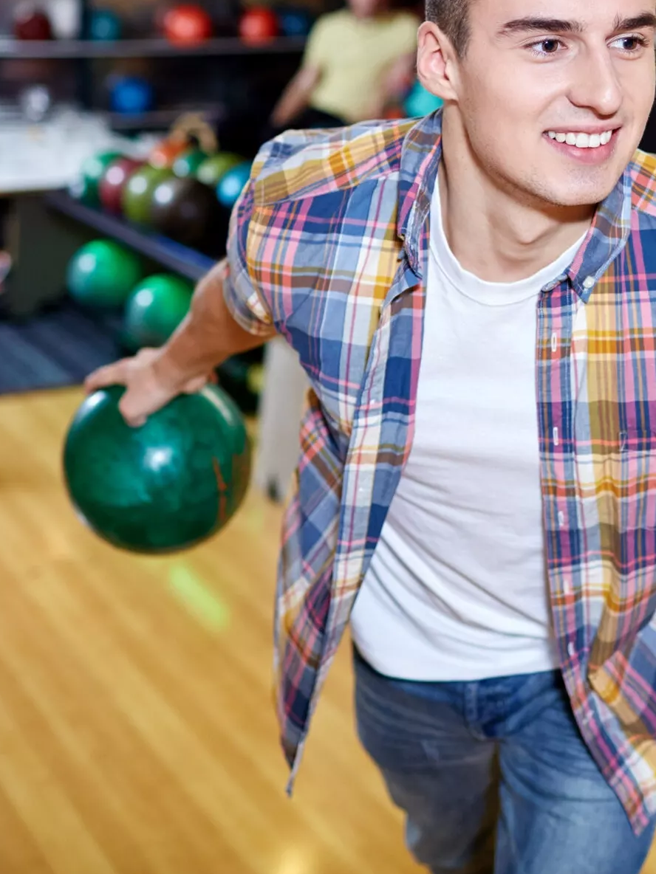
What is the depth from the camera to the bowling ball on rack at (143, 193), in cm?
500.0
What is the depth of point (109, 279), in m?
5.055
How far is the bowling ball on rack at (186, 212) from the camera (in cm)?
482.8
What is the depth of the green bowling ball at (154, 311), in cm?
446.9
